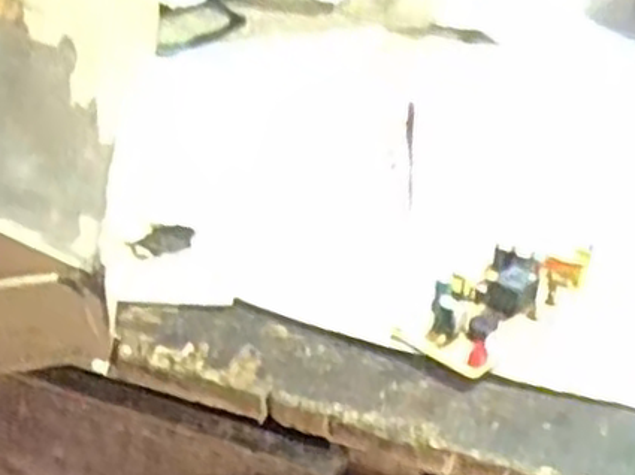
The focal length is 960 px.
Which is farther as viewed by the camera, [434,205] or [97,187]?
[434,205]

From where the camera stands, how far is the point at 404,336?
44.7 cm

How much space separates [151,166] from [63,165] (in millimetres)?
105

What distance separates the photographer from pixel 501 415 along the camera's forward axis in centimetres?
41.4

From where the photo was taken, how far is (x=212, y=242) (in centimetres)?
53.0

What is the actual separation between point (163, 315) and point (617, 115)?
0.32m

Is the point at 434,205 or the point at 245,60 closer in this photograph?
the point at 434,205

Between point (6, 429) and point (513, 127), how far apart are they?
368 mm

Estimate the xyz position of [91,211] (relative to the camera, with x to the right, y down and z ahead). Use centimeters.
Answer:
(-10.9, -1.3, 46.3)

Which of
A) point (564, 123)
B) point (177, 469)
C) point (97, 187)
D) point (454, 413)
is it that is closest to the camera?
point (454, 413)

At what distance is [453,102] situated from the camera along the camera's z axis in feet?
2.10

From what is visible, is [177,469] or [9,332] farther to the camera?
[177,469]

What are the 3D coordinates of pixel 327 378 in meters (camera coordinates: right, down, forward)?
(0.005, 0.064, 0.434)

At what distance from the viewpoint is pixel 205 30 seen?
0.75 m

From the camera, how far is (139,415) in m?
0.52

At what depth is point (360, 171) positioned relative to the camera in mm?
578

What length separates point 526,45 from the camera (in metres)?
0.70

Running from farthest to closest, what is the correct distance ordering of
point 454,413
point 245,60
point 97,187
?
point 245,60, point 97,187, point 454,413

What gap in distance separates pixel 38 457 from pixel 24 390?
0.198 feet

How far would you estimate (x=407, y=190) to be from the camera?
0.56m

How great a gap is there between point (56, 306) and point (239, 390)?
0.298ft

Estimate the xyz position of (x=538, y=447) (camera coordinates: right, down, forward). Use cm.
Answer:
(9.0, 8.6, 39.8)

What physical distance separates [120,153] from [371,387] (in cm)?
22.8
